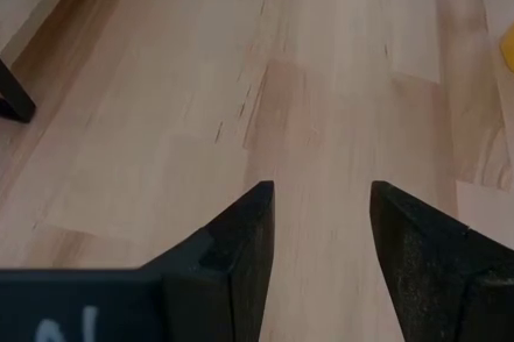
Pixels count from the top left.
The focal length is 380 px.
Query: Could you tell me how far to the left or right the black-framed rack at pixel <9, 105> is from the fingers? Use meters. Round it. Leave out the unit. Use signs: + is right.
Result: -0.16
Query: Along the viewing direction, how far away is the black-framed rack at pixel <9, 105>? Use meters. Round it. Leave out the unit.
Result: 0.19
